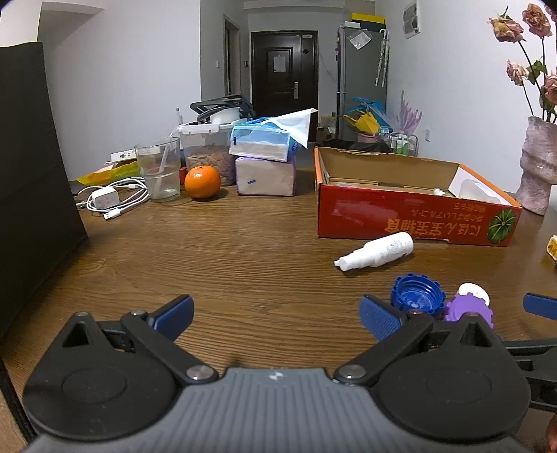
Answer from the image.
extra depth of pixel (357,76) over pixel (437,178): 2.0 metres
pixel (421,96)–pixel (71,112) distance: 4.1 metres
depth offset pixel (71,112) relative to pixel (169,232): 2.1 metres
pixel (421,96) observed depth: 1.6 metres
viewer distance to pixel (258,319): 0.2 metres
Euclidean distance pixel (169,232) to pixel (437,178): 0.5 metres
sensor-to-pixel (105,82) distance: 2.2 metres
